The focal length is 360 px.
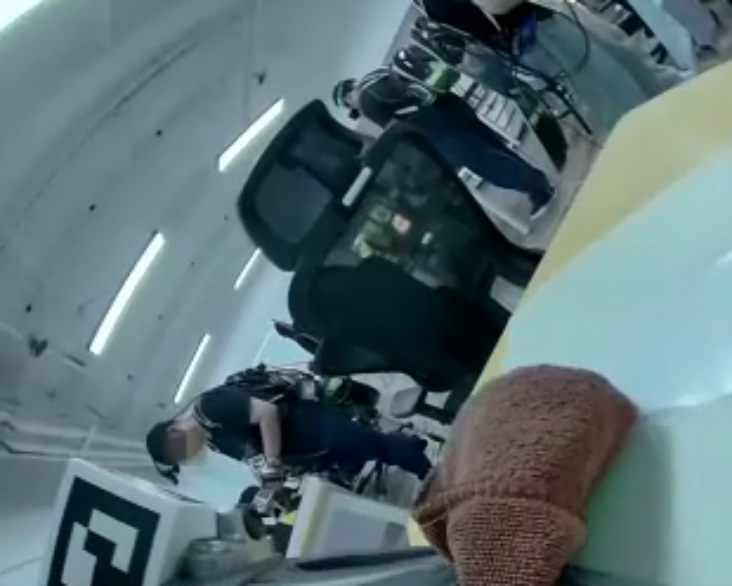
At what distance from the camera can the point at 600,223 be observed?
1.004 ft

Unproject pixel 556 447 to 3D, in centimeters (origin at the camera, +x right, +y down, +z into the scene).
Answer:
(5.2, 4.3, 8.4)

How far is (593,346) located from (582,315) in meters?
0.03

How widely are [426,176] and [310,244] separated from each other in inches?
12.14

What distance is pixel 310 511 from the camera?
1131 millimetres

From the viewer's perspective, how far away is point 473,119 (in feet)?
7.94

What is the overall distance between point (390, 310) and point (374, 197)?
0.23 m

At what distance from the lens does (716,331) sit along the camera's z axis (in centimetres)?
7.9

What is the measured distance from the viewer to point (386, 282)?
754 mm

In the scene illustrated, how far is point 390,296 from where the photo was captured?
75.7cm

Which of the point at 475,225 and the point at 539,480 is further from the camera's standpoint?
the point at 475,225

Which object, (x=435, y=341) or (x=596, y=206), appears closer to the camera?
(x=596, y=206)

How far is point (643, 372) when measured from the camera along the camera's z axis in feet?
0.34

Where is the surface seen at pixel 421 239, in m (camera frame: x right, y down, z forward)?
(0.115, -0.116, 0.794)

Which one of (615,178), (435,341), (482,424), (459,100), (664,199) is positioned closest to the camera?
(482,424)

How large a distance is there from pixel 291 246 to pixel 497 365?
48.4 centimetres

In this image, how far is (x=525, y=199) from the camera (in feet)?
9.11

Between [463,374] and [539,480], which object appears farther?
[463,374]

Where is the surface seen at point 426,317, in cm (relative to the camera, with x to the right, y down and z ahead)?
(12.8, 5.2, 78.6)

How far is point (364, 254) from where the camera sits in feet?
2.41

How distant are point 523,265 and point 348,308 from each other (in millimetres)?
467

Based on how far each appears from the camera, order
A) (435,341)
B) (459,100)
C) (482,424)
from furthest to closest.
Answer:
(459,100), (435,341), (482,424)

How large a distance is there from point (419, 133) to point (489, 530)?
872 mm
